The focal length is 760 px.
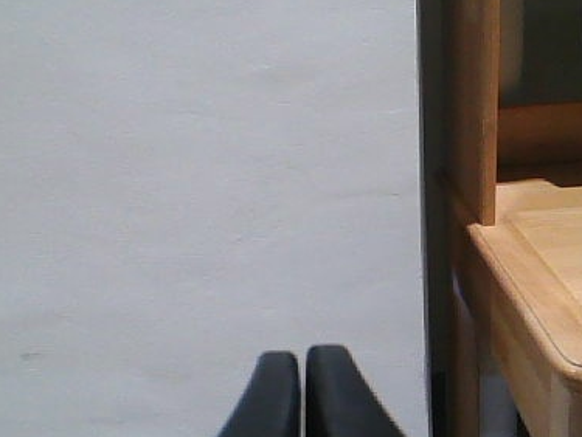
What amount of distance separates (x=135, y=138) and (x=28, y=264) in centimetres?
19.4

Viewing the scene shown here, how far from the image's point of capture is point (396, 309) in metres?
0.881

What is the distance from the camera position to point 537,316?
0.605 meters

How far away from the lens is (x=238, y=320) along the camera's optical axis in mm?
887

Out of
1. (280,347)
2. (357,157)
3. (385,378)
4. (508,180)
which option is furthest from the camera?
(508,180)

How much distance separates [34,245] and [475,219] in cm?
49.4

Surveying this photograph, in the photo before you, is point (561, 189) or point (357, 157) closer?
point (357, 157)

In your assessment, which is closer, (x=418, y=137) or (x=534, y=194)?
(x=418, y=137)

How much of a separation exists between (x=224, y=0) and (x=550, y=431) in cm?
50.0

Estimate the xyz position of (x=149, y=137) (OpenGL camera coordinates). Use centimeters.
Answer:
(-14.9, 8.7, -81.7)

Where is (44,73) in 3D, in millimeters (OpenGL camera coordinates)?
(-255, 150, -799)

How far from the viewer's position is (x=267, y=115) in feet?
2.651

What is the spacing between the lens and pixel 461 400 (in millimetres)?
894

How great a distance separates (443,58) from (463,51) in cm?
11.2

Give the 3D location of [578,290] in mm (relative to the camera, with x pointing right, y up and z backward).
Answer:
(240, -60, -644)

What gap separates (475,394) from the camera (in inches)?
33.61

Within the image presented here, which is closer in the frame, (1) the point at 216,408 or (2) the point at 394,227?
(2) the point at 394,227

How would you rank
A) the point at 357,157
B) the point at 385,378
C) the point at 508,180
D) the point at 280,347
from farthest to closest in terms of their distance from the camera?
the point at 508,180 → the point at 280,347 → the point at 357,157 → the point at 385,378

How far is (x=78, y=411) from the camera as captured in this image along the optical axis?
0.930 meters

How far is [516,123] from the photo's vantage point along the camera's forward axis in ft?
3.394

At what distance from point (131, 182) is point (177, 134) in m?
0.075

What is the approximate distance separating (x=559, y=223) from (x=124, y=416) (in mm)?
548

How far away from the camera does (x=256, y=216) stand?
84.5 cm
